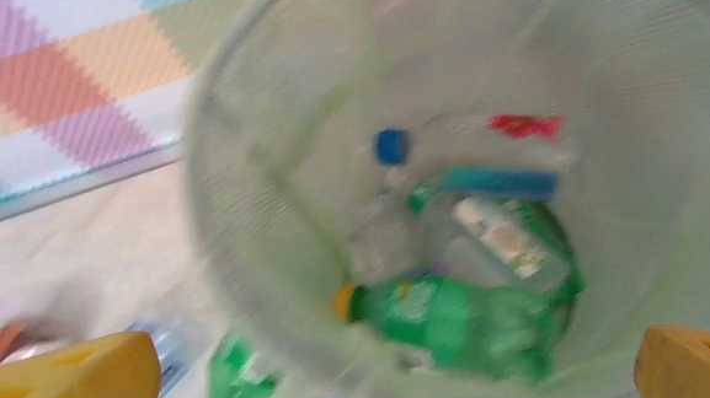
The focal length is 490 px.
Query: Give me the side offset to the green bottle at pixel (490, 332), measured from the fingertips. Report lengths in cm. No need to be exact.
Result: 6 cm to the right, roughly.
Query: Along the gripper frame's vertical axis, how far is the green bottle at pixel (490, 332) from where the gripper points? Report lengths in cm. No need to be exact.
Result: It's 14 cm down in the gripper's frame.
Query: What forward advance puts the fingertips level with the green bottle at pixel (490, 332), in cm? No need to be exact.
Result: Approximately 15 cm.
